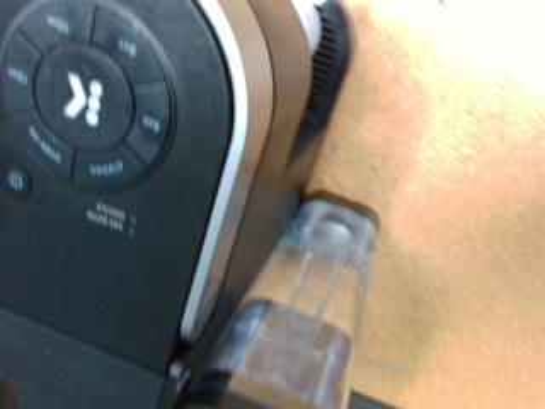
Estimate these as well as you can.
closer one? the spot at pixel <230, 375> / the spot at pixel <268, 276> spot at pixel <230, 375>
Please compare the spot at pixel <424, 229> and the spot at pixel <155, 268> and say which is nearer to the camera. spot at pixel <155, 268>
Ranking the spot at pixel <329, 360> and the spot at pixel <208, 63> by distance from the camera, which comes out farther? spot at pixel <329, 360>
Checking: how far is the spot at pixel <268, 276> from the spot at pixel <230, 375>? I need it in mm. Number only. 115
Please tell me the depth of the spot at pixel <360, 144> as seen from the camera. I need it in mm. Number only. 479
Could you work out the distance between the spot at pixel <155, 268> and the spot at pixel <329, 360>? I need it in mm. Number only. 123
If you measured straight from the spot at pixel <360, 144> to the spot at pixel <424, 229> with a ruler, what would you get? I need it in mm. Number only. 102
